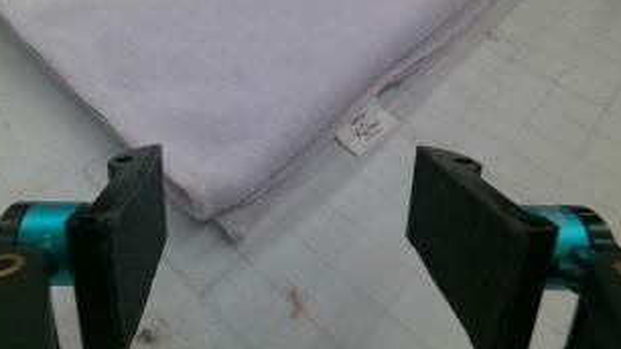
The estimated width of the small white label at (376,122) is 0.6 inches.
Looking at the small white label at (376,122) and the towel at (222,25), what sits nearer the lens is the small white label.
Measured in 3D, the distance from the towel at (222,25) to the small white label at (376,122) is 3.7 inches.
